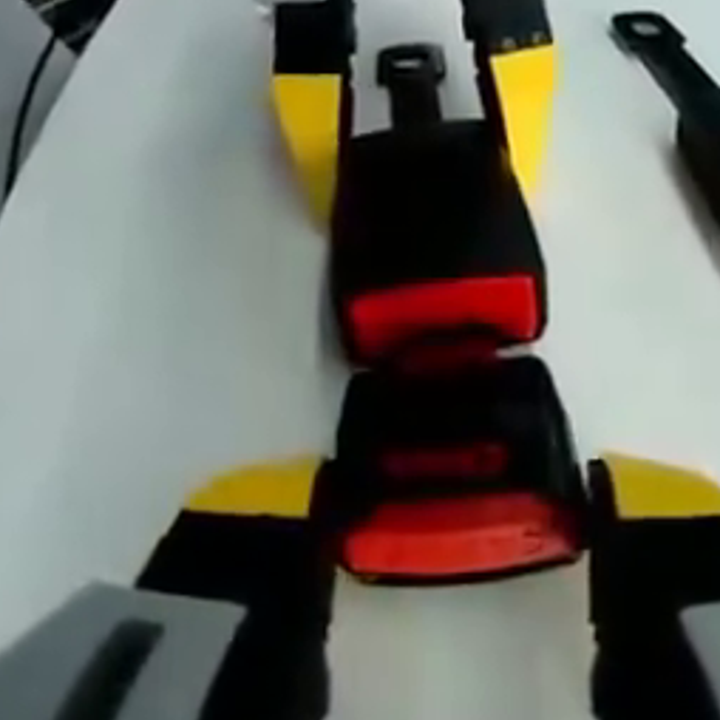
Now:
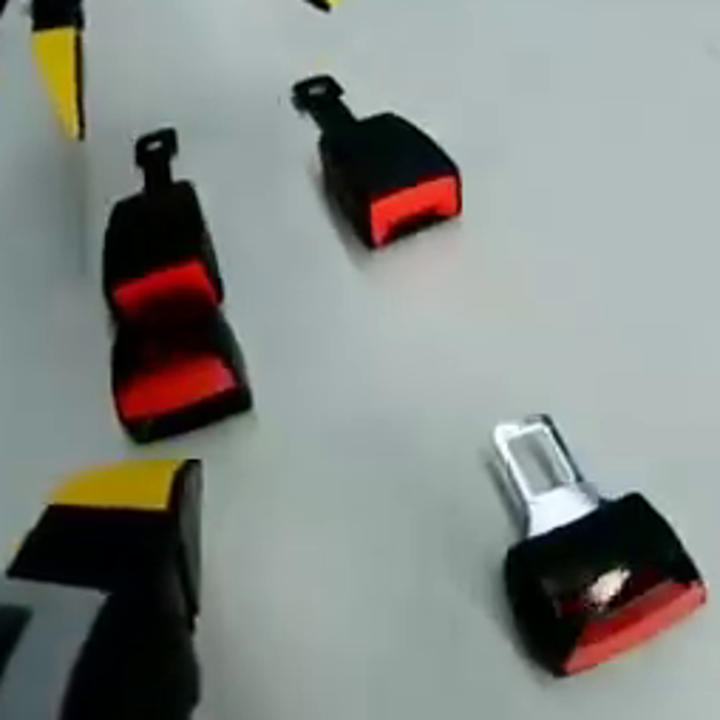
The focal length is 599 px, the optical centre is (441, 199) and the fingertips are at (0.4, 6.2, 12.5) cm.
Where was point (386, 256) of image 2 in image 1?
out of view
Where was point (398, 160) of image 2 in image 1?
out of view
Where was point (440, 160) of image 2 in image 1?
out of view
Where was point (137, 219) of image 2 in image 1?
[401, 175]
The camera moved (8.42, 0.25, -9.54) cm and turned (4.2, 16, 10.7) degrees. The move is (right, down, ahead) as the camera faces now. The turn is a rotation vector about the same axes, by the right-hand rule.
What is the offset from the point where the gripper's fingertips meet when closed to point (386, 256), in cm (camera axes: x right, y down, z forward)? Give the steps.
Same point in image 1: out of view, so can't triangulate
Estimated depth ≈ 26.8 cm
Right of the camera = (x - centre x) × depth / focal length = (386 - 441) × 26.8 / 599 = -2.5 cm
Down from the camera = (y - centre y) × depth / focal length = (256 - 199) × 26.8 / 599 = 2.6 cm
From the fingertips = (right, down, depth) - fingertips = (-2.5, 2.6, 26.8) - (0.4, 6.2, 12.5) = (-2.9, -3.6, 14.3) cm
Between the fingers? no
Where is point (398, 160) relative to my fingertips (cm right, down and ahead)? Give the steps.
Same point in image 1: out of view, so can't triangulate
Estimated depth ≈ 27.2 cm
Right of the camera = (x - centre x) × depth / focal length = (398 - 441) × 27.2 / 599 = -2.0 cm
Down from the camera = (y - centre y) × depth / focal length = (160 - 199) × 27.2 / 599 = -1.8 cm
From the fingertips = (right, down, depth) - fingertips = (-2.0, -1.8, 27.2) - (0.4, 6.2, 12.5) = (-2.4, -8.0, 14.7) cm
Between the fingers? no
